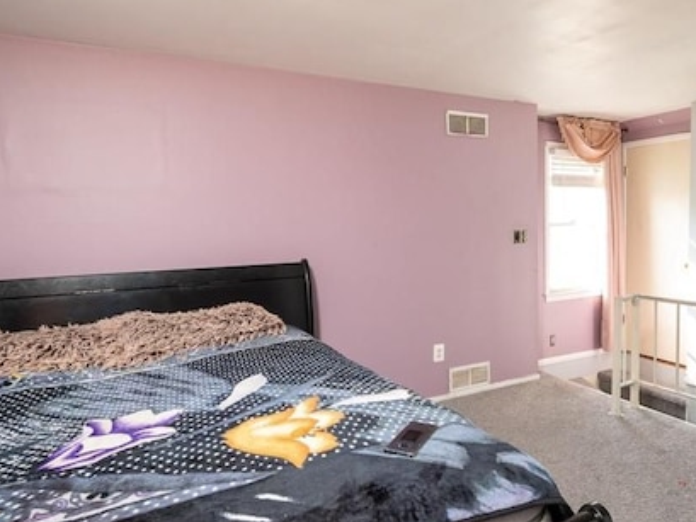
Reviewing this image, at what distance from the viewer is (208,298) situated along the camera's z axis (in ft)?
9.01

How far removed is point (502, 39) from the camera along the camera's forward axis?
2425 mm

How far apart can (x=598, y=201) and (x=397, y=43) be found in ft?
10.3

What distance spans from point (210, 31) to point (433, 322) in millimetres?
2285

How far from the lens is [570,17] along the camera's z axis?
2134 millimetres

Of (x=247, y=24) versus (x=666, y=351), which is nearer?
(x=247, y=24)

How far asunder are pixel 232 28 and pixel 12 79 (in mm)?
1083

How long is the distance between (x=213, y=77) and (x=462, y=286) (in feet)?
7.11

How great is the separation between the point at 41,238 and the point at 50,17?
3.38 feet

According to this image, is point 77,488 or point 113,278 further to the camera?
point 113,278

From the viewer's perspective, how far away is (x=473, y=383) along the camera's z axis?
3.63 m

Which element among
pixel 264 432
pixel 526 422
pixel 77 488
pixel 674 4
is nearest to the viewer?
pixel 77 488

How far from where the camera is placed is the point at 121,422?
155 cm

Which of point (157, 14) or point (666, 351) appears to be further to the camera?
point (666, 351)

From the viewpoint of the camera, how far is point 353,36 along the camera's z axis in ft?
7.90

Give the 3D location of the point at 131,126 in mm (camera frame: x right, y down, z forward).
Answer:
(-1126, -712, 2660)

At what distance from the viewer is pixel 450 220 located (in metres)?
3.50

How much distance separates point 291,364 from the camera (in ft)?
6.68

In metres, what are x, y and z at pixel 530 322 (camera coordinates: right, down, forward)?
(1.49, 0.50, 3.86)

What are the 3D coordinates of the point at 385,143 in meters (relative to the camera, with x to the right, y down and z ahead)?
(0.26, -0.80, 3.26)

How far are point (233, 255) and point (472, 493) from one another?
213cm

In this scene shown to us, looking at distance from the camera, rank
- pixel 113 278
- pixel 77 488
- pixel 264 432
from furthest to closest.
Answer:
1. pixel 113 278
2. pixel 264 432
3. pixel 77 488

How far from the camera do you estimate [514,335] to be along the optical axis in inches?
149
